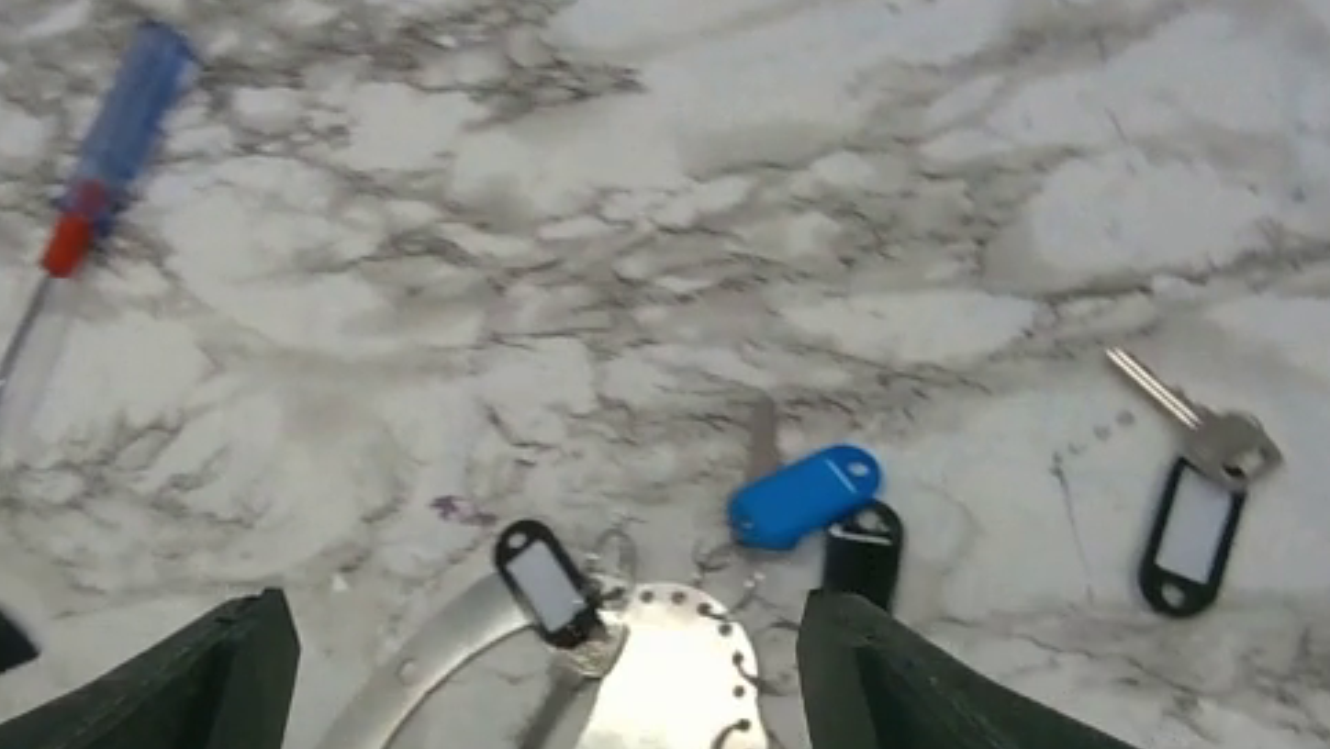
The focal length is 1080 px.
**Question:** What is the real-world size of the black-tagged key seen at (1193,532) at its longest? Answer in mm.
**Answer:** 39 mm.

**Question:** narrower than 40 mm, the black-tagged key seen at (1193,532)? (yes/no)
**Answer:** Yes.

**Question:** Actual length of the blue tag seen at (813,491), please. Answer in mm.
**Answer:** 49 mm.

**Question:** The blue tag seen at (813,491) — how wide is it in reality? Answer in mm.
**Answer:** 22 mm.

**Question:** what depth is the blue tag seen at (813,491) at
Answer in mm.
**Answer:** 321 mm.

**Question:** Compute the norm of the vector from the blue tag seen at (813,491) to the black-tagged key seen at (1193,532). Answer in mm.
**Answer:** 103 mm.

